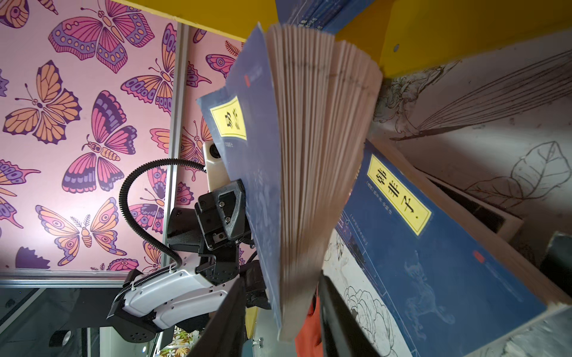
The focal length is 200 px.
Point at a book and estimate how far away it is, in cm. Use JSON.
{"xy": [459, 289], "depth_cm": 15.2}
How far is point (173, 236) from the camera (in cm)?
31.6
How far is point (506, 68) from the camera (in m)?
0.178
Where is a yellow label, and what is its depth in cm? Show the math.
Pixel: (410, 207)
Edge pixels: (369, 163), (425, 225)
Size in the image = sqrt((425 - 369)**2 + (225 - 163)**2) = 84 px
Real size ~ 8.9 cm
Distance from the camera = focal length * real size / size in the image = 200 * 8.9 / 84 = 21.2 cm
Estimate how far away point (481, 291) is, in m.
0.137
